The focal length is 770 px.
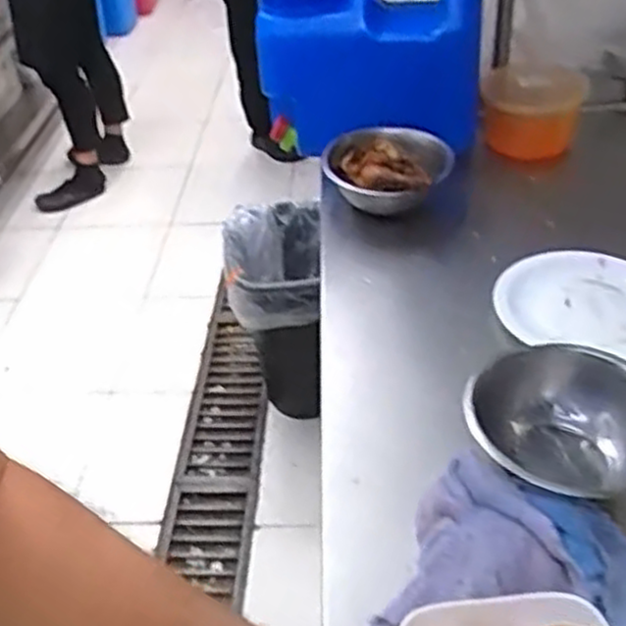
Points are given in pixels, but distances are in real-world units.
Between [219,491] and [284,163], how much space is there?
125.6 centimetres

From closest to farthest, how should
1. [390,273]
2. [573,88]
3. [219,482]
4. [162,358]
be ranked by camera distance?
1. [390,273]
2. [573,88]
3. [219,482]
4. [162,358]

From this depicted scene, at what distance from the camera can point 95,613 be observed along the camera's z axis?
15.81 inches

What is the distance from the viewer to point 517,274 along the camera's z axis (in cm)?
88.9

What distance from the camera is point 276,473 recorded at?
1.798 meters

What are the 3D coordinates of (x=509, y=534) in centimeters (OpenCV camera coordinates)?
(14.8, 16.7, 59.0)

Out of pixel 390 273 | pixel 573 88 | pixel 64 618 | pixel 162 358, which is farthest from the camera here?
pixel 162 358

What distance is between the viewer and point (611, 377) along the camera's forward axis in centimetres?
69.6

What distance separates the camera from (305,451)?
6.022 feet

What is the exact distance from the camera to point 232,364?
206.0cm

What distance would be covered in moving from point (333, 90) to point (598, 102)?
440 mm

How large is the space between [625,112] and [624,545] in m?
0.768

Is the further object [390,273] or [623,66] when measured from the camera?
[623,66]

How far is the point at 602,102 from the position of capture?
1193 millimetres

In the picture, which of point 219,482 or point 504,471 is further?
point 219,482

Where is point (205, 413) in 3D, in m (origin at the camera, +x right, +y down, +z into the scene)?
(-0.278, 0.260, 1.987)

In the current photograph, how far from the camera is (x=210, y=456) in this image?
1866 mm

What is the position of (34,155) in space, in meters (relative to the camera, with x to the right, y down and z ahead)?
(-1.013, -0.573, 2.745)

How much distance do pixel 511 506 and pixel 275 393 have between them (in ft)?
4.515

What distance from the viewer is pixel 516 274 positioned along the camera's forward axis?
35.01 inches

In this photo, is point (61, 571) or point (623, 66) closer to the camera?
point (61, 571)

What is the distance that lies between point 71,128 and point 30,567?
247.9 centimetres

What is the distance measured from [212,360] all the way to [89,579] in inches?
67.24
